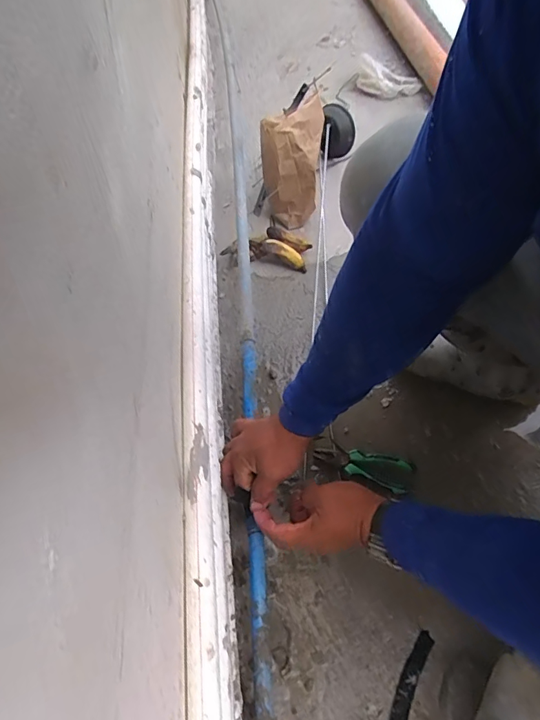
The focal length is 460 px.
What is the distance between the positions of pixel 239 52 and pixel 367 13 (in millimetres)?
655

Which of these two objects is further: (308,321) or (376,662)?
(308,321)

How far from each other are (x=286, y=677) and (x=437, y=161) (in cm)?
60.6

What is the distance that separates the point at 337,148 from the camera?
3.771 feet

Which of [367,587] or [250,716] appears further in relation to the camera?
[367,587]

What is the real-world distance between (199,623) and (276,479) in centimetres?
20.3

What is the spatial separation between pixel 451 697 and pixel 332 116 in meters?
1.145

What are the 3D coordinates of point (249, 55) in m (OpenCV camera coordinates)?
(-0.067, -0.966, 1.458)

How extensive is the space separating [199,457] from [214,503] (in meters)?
0.047

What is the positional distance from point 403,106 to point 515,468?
3.773ft

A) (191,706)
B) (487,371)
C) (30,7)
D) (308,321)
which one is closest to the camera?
(30,7)

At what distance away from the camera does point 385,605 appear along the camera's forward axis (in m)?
0.625

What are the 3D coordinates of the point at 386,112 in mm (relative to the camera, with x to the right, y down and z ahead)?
(350, -743, 1375)

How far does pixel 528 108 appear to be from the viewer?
0.231m

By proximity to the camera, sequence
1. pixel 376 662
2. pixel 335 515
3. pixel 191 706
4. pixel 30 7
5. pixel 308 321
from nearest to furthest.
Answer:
pixel 30 7 → pixel 191 706 → pixel 335 515 → pixel 376 662 → pixel 308 321

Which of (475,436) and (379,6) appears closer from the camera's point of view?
(475,436)

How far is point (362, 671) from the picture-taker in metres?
0.584

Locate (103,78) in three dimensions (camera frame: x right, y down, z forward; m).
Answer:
(-0.092, -0.154, 0.252)

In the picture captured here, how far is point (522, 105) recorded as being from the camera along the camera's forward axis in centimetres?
23.2

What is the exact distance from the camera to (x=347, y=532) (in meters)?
0.503

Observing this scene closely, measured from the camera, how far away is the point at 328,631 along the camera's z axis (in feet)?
1.993

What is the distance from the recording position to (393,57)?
153.1 centimetres

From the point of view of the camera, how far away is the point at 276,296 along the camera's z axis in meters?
0.940
